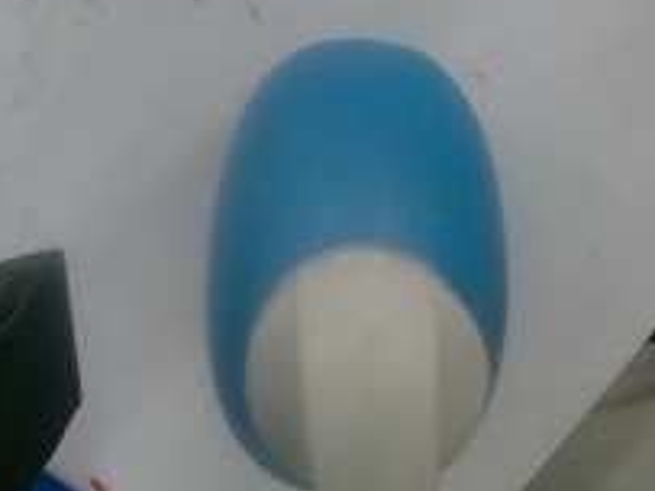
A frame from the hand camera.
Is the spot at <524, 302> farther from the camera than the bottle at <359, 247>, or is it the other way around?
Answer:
spot at <524, 302>
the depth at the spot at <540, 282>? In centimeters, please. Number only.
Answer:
28.4
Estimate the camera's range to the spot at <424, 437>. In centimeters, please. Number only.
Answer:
8.6
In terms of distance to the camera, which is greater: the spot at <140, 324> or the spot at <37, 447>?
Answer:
spot at <140, 324>
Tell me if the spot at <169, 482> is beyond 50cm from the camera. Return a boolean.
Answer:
False
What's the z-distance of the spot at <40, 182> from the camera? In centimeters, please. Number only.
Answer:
27.3
